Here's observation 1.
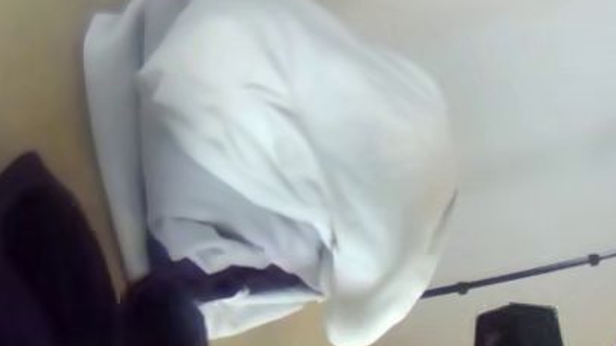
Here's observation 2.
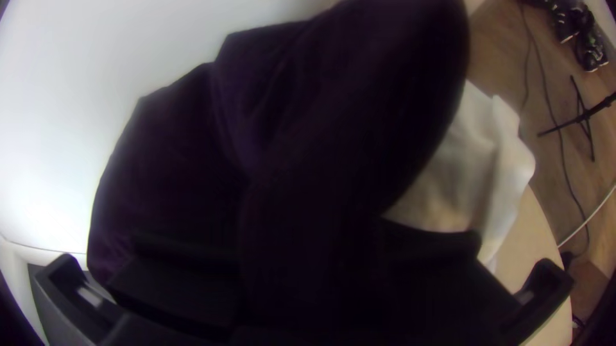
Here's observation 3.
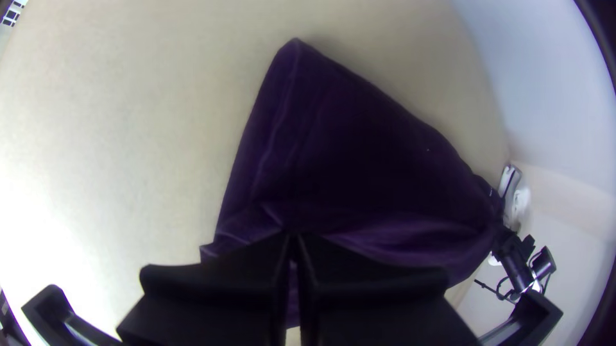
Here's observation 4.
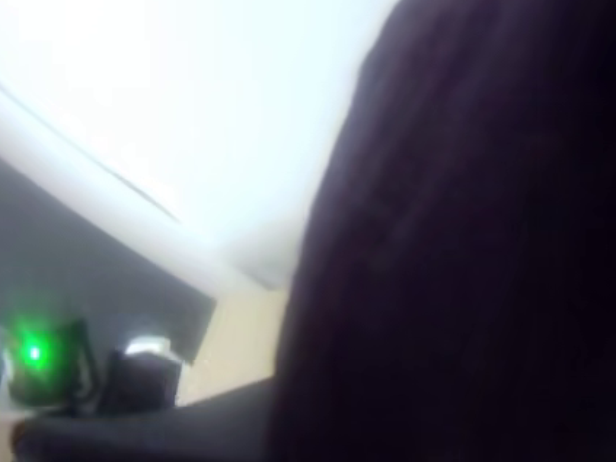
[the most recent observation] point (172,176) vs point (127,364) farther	point (172,176)
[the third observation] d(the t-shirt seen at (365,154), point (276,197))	7.4cm
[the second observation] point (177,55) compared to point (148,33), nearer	point (148,33)
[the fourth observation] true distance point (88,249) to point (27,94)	79.2cm
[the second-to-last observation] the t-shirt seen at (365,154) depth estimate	15.8cm
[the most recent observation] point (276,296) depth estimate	76.3cm
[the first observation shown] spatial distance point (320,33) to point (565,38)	97.0cm
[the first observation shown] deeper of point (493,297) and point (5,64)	point (493,297)
